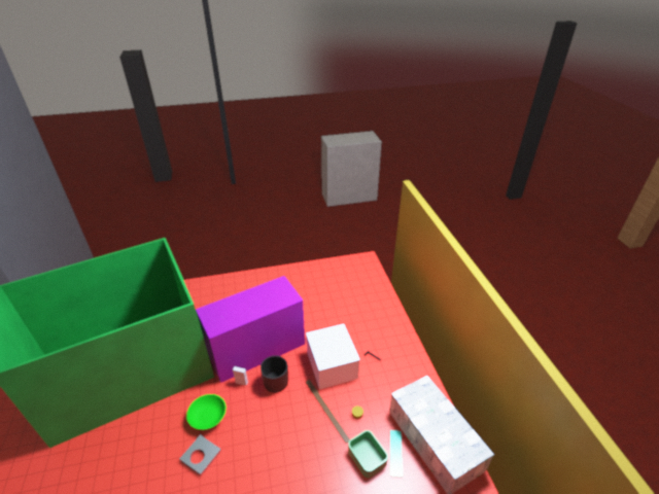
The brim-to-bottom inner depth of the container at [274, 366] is 6 cm.
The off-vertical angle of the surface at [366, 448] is 90°.
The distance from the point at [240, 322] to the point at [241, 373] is 13 cm.
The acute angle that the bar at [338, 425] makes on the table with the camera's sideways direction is 58°.
